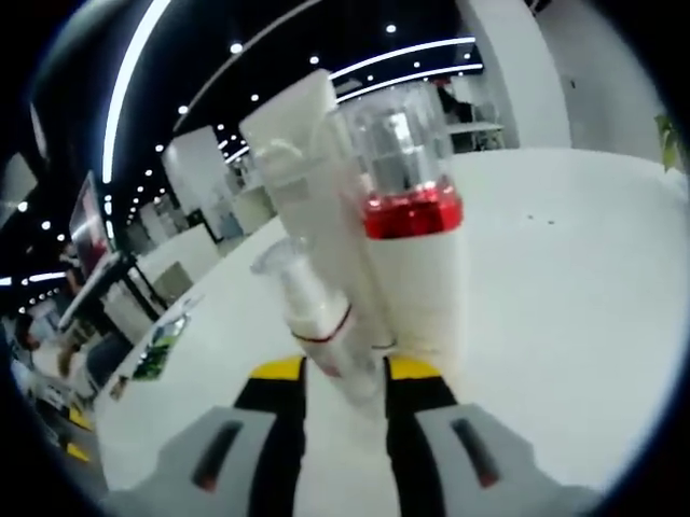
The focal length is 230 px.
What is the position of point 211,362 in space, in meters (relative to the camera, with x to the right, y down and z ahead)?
(-0.161, 0.128, 0.217)

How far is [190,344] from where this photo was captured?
263 millimetres

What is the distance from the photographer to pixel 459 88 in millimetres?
3727

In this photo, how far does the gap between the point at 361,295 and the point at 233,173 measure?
3988 mm

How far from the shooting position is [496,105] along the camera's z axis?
173.7 cm

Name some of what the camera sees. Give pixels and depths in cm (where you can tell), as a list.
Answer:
- tall white tube [297, 151]: 8.7 cm
- small slanted pump bottle [319, 318]: 9.5 cm
- white table [560, 268]
- red band [414, 217]

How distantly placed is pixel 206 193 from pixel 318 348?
4.70 metres

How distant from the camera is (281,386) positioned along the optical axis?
0.07 meters

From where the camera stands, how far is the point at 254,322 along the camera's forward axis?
0.860 feet

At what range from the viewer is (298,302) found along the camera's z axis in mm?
96

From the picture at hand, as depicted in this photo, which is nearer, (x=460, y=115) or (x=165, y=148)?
(x=460, y=115)

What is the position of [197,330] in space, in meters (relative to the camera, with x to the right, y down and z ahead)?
(-0.234, 0.116, 0.289)

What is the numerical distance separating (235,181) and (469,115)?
3.73m

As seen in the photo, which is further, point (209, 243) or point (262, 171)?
point (209, 243)

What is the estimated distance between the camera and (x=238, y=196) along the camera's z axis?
3244mm

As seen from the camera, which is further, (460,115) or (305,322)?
(460,115)

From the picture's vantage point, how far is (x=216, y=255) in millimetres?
1812
